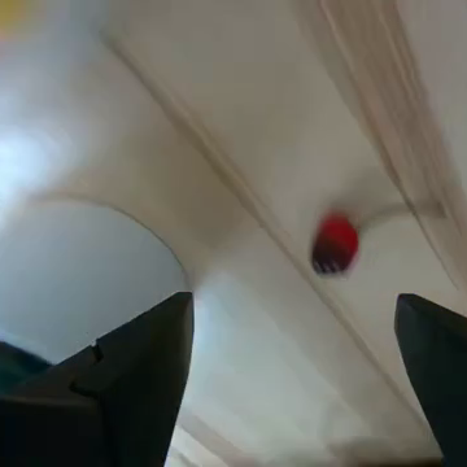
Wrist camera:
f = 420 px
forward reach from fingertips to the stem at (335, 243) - 0.074 m
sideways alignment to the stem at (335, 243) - right by 0.023 m
